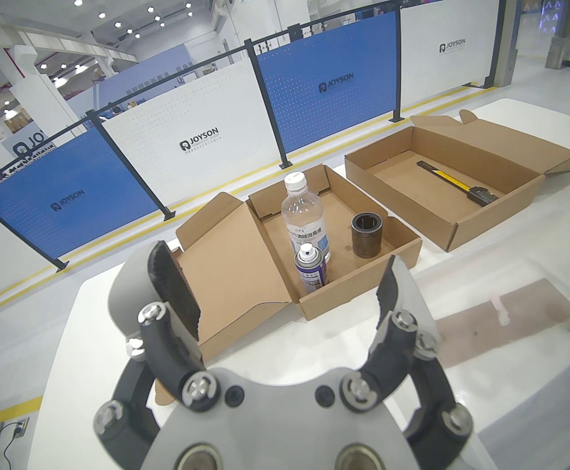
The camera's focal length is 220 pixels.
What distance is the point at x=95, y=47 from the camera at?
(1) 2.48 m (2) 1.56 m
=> (1) 2.48 m
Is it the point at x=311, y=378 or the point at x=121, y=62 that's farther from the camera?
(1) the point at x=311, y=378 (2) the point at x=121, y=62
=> (2) the point at x=121, y=62
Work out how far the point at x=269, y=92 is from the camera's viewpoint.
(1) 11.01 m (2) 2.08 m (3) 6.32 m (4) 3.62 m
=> (2) 2.08 m
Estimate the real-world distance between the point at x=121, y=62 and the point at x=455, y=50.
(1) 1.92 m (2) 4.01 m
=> (2) 4.01 m
